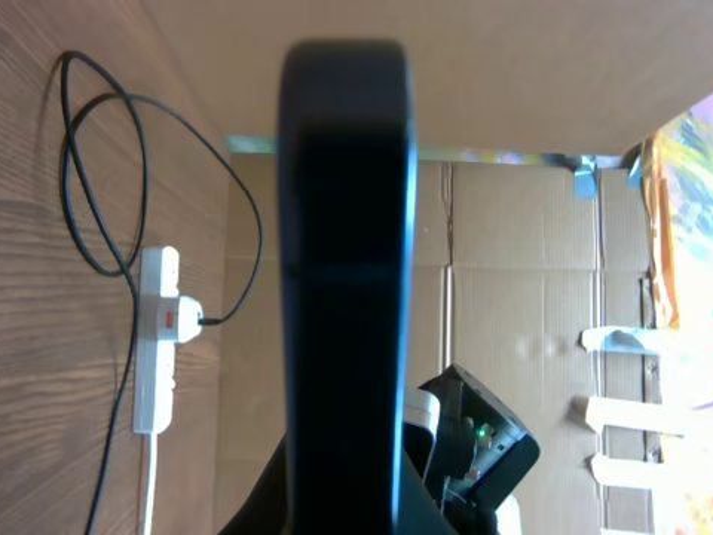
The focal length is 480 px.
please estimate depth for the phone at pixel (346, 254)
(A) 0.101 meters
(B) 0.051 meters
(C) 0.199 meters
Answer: B
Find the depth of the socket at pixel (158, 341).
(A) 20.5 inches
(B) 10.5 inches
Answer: A
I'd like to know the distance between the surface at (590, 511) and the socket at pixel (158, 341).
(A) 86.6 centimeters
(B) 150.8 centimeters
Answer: A
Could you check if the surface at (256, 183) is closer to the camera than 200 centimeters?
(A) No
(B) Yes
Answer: B
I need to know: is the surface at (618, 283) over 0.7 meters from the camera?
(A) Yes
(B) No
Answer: A
